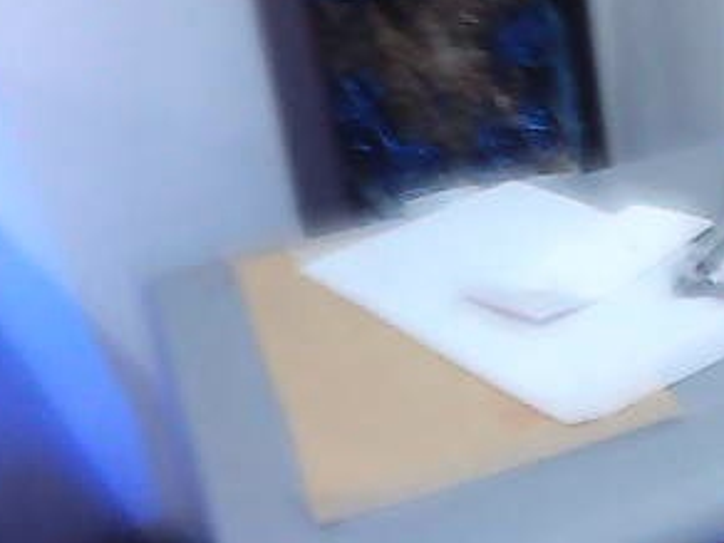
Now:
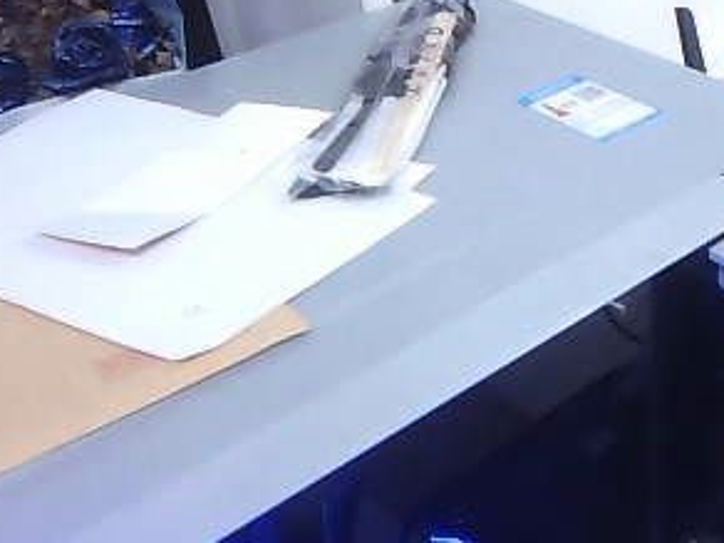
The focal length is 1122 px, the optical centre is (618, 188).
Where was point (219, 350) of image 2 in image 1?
[604, 421]
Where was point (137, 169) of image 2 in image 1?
[543, 252]
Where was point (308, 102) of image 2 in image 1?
[693, 210]
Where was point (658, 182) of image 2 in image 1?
out of view
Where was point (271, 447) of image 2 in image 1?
[646, 518]
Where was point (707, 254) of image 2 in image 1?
out of view
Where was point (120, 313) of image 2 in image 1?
[523, 375]
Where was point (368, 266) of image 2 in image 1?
out of view
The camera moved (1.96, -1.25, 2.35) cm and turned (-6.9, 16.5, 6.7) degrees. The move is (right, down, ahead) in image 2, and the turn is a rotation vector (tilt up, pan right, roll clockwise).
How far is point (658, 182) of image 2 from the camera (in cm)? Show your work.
Match in image 1: out of view, so can't triangulate
Depth by eye ≈ 51.1 cm
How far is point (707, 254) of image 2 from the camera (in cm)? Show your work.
Match in image 1: out of view, so can't triangulate
Depth by eye ≈ 47.3 cm
